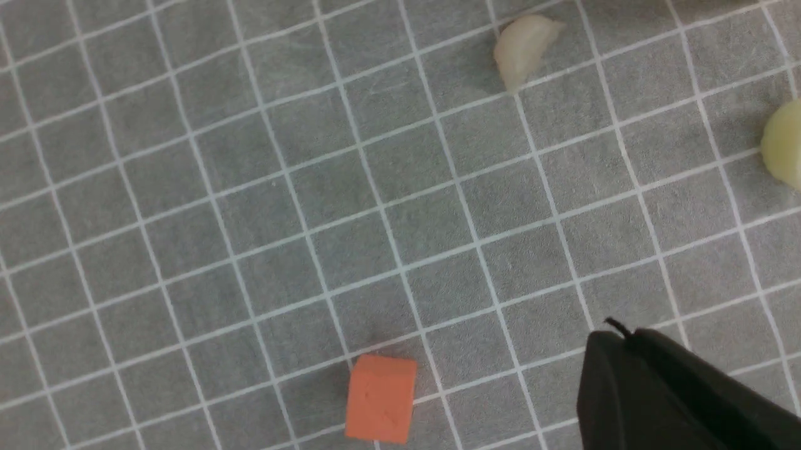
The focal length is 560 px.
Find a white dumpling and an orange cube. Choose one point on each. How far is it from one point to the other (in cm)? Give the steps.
White dumpling: pixel (525, 46), depth ≈ 33.2 cm
Orange cube: pixel (381, 408), depth ≈ 30.9 cm
Offset in the image plane ≈ 22.2 cm
Depth offset = 33.2 - 30.9 = 2.3 cm
Total distance = sqrt(offset in the image plane^2 + depth offset^2) = sqrt(22.2^2 + 2.3^2) = 22.3 cm
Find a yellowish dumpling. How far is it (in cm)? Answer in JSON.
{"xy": [782, 153], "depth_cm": 30.9}
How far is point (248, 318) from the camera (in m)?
0.35
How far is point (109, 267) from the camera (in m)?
0.36
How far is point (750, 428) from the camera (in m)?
0.08
